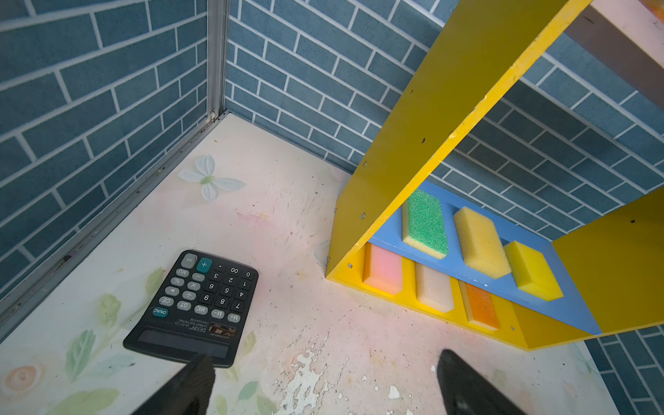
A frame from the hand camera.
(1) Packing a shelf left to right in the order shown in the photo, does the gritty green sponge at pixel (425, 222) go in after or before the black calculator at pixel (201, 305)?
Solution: after
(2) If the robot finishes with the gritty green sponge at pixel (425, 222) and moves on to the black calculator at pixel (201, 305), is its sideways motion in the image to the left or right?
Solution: left
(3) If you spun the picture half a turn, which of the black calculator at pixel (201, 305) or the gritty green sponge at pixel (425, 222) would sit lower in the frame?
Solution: the gritty green sponge
